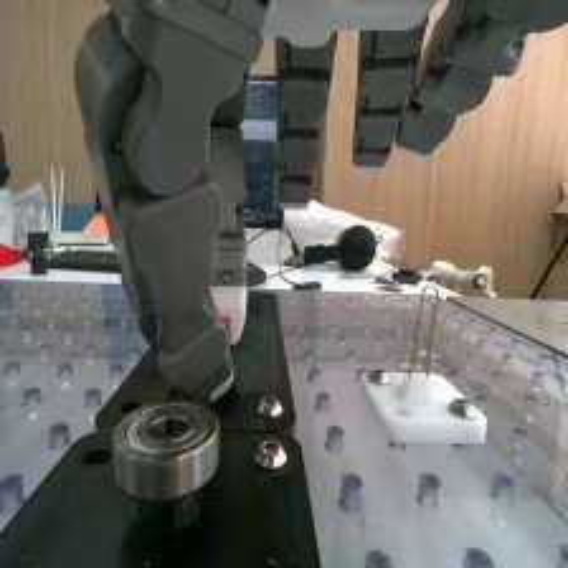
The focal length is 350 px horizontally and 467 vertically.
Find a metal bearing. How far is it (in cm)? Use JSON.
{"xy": [168, 452], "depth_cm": 7.3}
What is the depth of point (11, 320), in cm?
22.8
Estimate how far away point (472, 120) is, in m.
2.543
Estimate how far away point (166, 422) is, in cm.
8.4
